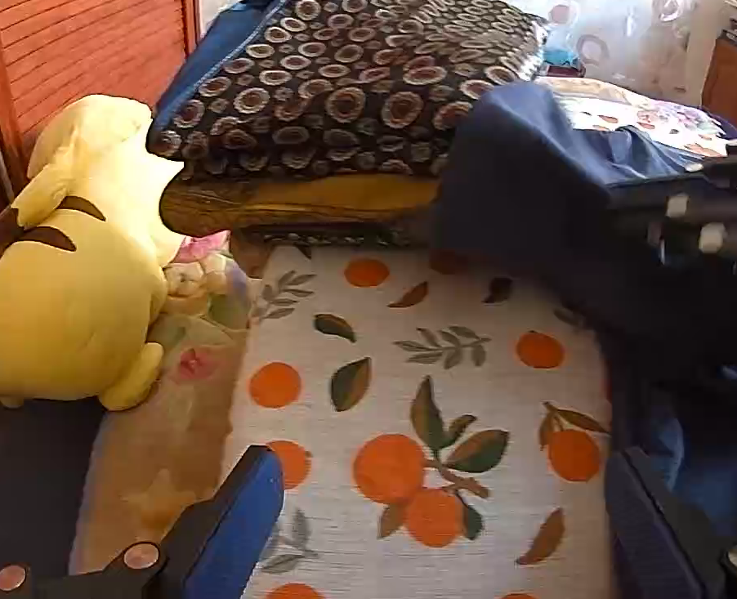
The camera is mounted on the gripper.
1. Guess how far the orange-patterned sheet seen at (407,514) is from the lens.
approx. 0.148 m
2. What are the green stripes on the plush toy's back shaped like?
The stripes are brown, not green.
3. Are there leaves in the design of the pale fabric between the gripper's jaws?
Yes, the fabric has leaves in its design.
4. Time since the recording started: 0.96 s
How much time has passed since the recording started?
0.96 s have passed since the recording started.
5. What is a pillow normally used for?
Resting your head on
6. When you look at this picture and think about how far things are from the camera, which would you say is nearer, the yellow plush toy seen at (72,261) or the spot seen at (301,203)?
the spot seen at (301,203)
